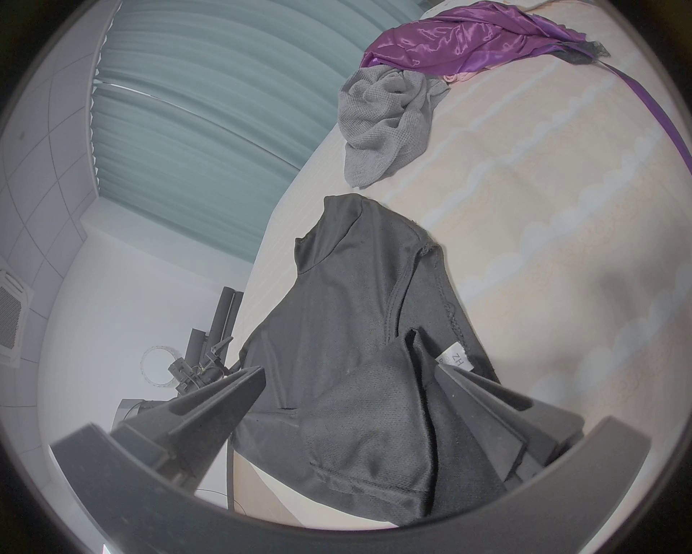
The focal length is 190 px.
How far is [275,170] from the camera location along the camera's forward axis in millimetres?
1471

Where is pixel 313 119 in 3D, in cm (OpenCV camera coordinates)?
(-23.4, -115.8, 111.0)

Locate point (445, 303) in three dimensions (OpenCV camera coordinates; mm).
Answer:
(70, 19, 121)

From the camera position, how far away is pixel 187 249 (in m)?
1.956

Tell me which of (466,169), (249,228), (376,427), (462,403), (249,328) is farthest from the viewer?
(249,228)

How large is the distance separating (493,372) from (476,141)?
203 mm

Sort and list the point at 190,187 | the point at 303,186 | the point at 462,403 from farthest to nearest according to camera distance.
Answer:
the point at 190,187, the point at 303,186, the point at 462,403

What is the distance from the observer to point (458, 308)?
0.370ft

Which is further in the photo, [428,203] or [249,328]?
[249,328]

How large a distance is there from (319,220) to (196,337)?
2314 mm

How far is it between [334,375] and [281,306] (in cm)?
23.2

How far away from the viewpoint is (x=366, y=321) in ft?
0.574

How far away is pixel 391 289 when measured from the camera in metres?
0.160

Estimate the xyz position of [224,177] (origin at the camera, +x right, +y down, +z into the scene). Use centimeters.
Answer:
(-119.4, -97.7, 150.5)

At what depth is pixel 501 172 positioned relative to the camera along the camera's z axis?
110 millimetres

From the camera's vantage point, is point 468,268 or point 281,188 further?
point 281,188

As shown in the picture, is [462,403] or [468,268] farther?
[468,268]

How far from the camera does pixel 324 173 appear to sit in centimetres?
53.8

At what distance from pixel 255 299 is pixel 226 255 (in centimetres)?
237.9

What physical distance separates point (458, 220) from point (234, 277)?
2.833m

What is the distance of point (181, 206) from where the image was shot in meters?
1.650

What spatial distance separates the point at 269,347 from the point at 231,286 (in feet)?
7.959

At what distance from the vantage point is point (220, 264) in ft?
7.550
